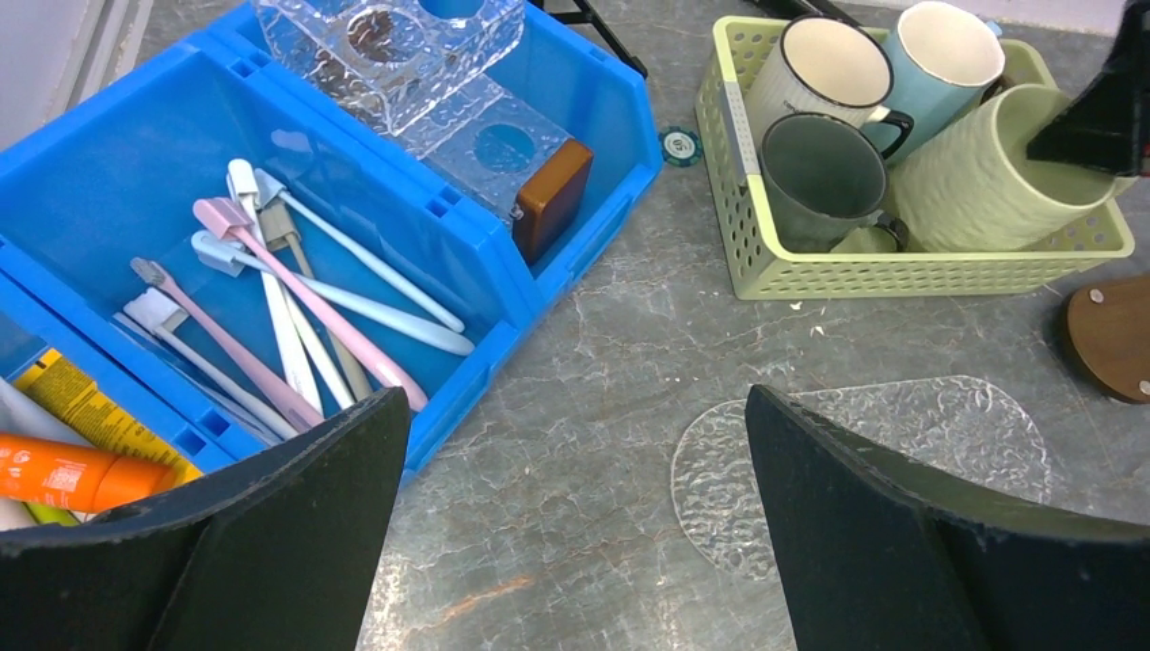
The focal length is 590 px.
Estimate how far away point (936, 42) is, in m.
0.423
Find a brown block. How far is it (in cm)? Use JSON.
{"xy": [549, 197], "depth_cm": 35.5}
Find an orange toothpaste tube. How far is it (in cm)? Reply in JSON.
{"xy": [83, 475], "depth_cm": 27.1}
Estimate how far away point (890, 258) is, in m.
0.383
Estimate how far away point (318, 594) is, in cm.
9.6
